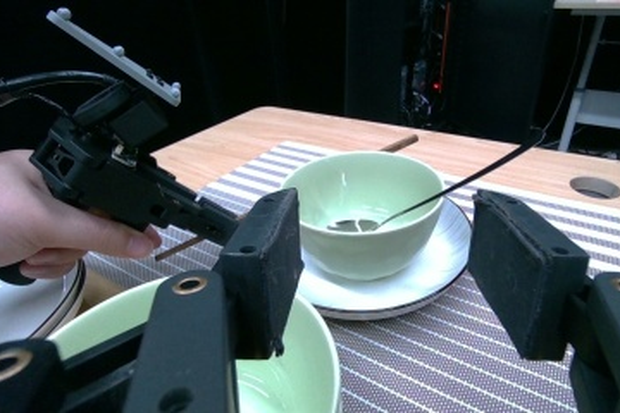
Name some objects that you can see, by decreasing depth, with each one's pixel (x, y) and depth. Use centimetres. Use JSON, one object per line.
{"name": "light green bowl", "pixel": [376, 186], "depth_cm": 32.4}
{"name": "black spoon", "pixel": [352, 224], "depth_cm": 31.4}
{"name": "white plate", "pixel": [445, 257], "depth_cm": 29.7}
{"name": "light green bowl", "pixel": [305, 379], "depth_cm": 17.2}

